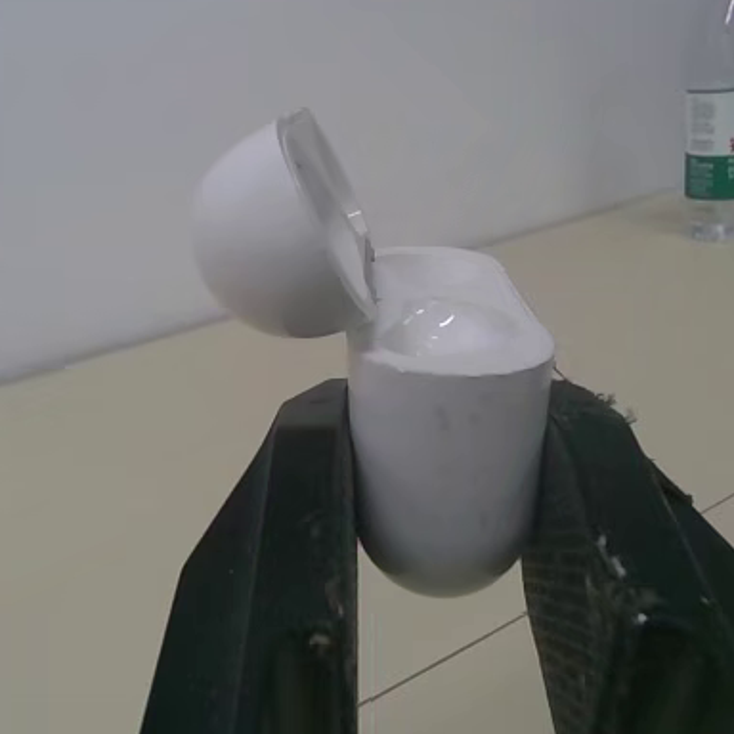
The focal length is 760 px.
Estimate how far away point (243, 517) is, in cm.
6.8
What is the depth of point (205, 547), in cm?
6.6
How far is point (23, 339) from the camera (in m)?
0.55
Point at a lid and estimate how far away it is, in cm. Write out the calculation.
Pixel: (280, 228)
Edge pixels: (240, 144), (319, 333)
Apparent size = sqrt((319 - 240)^2 + (333 - 144)^2) = 205 px
Actual size ≈ 1.9 cm
Depth = focal length * actual size / apparent size = 760 * 1.9 / 205 = 7.0 cm
